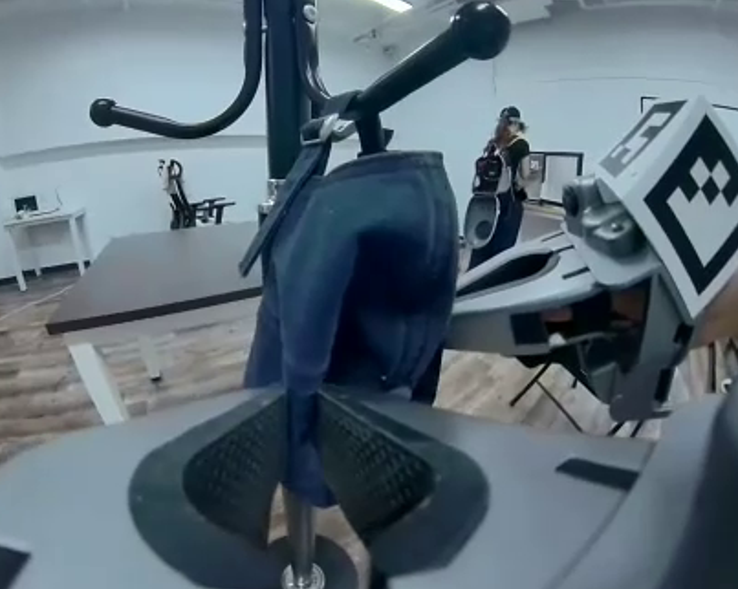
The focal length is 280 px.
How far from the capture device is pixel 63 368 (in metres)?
0.97

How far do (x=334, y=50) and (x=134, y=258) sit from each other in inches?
160.64

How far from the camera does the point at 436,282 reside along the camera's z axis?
4.69 inches

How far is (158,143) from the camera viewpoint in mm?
2293

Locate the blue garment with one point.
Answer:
(361,262)

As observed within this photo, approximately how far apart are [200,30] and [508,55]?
3767 millimetres

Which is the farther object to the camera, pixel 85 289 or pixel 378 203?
pixel 85 289

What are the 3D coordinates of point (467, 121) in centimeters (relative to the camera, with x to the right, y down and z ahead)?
(139.8, -216.8, 320.0)

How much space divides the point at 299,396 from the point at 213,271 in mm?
631

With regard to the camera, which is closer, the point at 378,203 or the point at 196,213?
the point at 378,203

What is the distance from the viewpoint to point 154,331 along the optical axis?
44.8 centimetres

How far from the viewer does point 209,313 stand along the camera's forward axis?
504 mm

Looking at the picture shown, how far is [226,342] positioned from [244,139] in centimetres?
284.0

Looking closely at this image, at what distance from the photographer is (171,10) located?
157.9cm

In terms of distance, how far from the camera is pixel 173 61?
6.316 feet

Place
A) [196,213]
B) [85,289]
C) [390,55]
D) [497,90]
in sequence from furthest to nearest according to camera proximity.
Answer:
[390,55] > [497,90] > [196,213] > [85,289]

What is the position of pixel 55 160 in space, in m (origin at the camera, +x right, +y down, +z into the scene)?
(-3.405, -1.391, 1.546)

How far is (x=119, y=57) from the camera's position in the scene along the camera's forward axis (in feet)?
4.95
